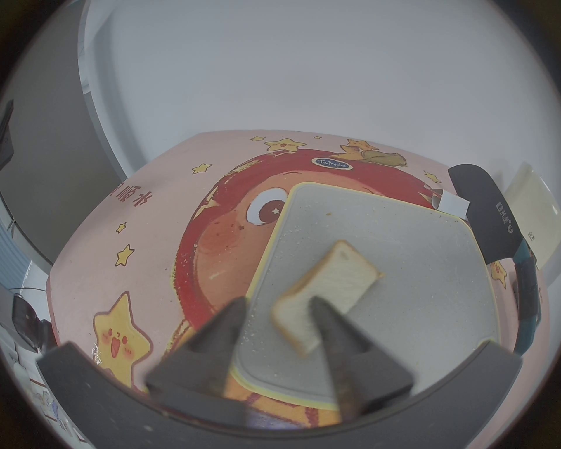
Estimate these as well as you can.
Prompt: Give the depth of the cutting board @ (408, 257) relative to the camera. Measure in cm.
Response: 10.8 cm

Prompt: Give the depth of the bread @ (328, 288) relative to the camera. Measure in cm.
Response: 8.7 cm

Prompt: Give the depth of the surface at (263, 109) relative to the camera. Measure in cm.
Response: 34.2 cm

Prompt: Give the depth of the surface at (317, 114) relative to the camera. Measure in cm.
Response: 31.6 cm

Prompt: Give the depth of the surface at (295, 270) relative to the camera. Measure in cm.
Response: 10.9 cm

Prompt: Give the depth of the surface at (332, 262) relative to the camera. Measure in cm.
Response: 9.7 cm

